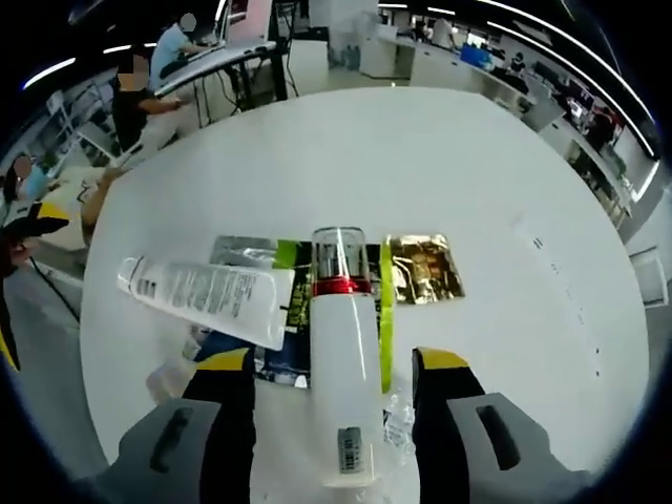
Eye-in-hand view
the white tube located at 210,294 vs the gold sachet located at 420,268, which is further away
the gold sachet
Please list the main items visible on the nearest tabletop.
A bottle, a tube, several packets and clear plastic.
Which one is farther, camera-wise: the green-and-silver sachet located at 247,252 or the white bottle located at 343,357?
the green-and-silver sachet
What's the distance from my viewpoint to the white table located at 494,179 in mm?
~252 mm
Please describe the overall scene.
A gripper with two yellow-tipped jaws is positioned over a white table holding a white bottle with a clear cap, a white tube and several shiny packets. Behind the table is an office-like room with desks, people and linear ceiling lights.
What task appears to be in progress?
Apparently picking up a white bottle.
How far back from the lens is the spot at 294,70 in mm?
~1333 mm
